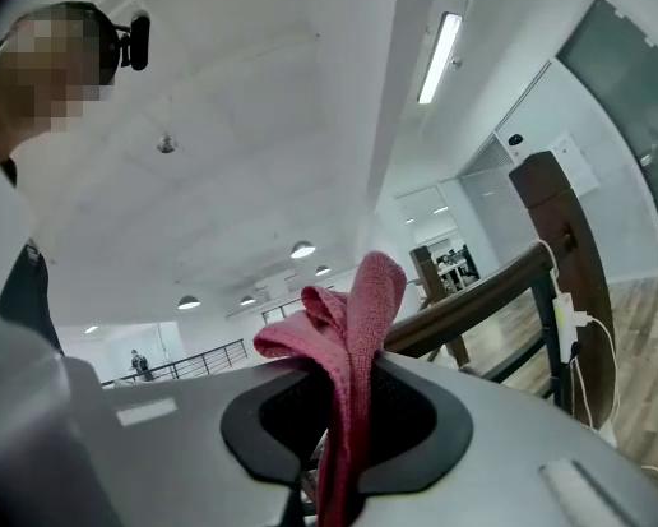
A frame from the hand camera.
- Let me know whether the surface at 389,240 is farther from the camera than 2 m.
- yes
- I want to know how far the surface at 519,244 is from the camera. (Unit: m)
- 1.87 m
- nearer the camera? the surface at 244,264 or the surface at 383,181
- the surface at 383,181
